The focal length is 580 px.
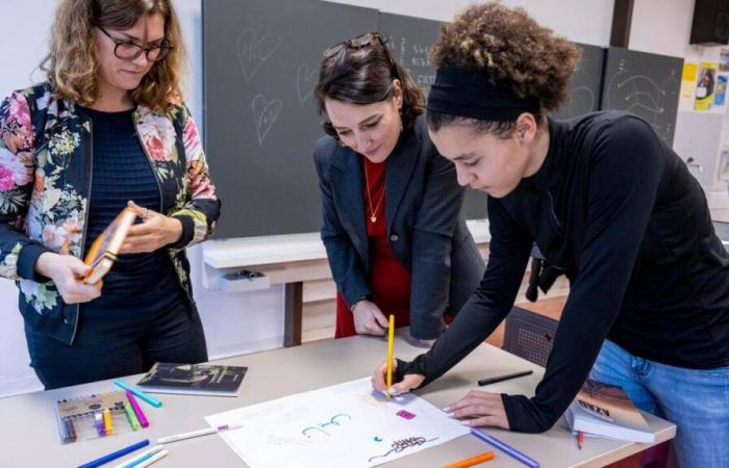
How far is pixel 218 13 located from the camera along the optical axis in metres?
2.54

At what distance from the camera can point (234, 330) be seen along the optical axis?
9.96 feet

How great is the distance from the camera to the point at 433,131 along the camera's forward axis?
977 mm

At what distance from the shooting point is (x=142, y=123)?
4.36ft

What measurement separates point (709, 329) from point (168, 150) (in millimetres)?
1186

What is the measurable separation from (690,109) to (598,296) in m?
4.57

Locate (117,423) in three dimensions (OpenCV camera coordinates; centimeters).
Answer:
(-43, 33, 99)

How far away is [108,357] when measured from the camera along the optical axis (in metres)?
1.25

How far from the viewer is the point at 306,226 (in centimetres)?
296

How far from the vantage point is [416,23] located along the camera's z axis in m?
3.16

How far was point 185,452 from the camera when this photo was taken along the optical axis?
0.92m

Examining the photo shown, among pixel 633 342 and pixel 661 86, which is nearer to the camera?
pixel 633 342

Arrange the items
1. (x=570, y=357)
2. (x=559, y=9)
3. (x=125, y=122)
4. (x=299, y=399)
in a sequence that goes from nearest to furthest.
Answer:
(x=570, y=357) < (x=299, y=399) < (x=125, y=122) < (x=559, y=9)

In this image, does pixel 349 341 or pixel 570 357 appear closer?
pixel 570 357

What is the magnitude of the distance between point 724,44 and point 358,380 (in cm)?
476

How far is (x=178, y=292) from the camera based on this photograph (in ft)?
4.49

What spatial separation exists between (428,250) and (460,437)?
1.65 feet

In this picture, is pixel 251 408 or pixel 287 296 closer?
pixel 251 408

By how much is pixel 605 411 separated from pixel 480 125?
57 centimetres

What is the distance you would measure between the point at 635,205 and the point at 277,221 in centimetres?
216

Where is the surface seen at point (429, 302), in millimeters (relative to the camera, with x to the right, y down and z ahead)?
(156, 164, 1386)

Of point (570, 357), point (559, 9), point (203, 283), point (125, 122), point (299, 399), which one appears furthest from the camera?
point (559, 9)

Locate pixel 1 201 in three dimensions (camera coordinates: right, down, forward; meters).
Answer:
(-0.76, -0.07, 1.21)
